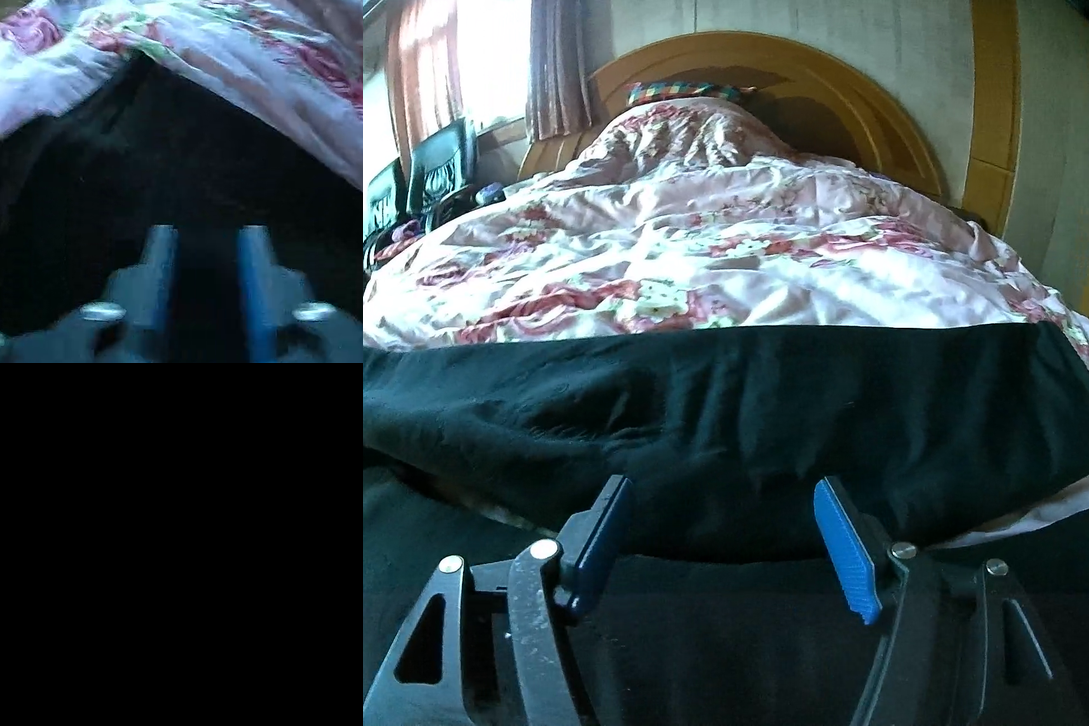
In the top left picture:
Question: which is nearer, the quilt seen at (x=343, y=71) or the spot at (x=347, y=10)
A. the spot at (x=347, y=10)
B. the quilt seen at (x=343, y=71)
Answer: B

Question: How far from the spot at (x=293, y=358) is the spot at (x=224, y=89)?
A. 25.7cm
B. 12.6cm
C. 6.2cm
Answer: A

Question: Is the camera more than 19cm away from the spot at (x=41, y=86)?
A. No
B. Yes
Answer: B

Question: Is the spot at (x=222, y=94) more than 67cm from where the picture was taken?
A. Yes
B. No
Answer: B

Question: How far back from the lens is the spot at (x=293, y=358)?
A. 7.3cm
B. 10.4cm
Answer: A

